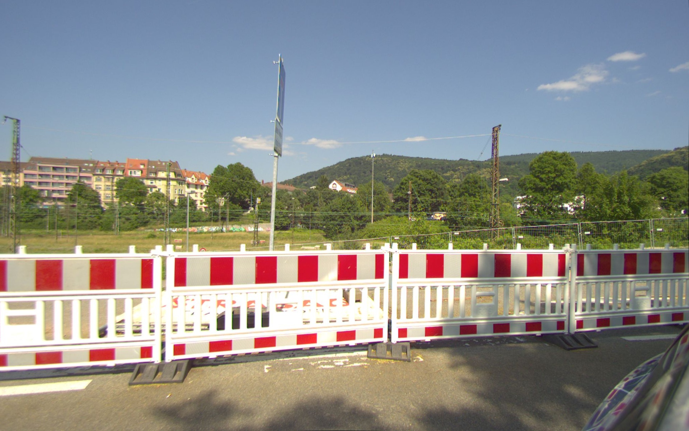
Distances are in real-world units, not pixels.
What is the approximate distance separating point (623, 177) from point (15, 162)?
53528 millimetres

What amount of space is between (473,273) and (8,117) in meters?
44.4

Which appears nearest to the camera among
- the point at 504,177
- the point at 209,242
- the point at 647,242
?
the point at 647,242

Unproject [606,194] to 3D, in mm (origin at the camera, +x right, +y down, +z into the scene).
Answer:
(18989, -1164, 25393)

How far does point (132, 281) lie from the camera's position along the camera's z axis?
26.5 meters

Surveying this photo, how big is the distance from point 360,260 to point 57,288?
865 inches

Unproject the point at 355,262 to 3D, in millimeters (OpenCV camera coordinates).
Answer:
(1142, 3538, 25976)

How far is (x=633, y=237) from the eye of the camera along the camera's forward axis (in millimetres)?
23515

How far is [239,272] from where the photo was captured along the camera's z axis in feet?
84.0

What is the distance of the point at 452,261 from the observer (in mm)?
23455

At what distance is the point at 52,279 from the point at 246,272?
16344mm

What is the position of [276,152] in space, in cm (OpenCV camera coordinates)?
(-76, -68, 426)

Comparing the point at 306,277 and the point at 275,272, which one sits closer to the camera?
the point at 306,277

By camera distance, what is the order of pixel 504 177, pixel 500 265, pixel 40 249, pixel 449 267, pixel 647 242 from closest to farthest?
pixel 500 265
pixel 449 267
pixel 647 242
pixel 504 177
pixel 40 249

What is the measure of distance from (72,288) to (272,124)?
94.8 ft

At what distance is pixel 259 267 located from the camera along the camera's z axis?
25.6 meters

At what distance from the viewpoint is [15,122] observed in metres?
35.7

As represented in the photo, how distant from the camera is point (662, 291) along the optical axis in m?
6.85

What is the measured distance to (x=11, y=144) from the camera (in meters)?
35.7

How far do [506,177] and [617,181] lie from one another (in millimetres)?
10049

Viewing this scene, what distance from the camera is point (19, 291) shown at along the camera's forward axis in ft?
83.2

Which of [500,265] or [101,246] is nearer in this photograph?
[500,265]

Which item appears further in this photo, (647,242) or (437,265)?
(647,242)
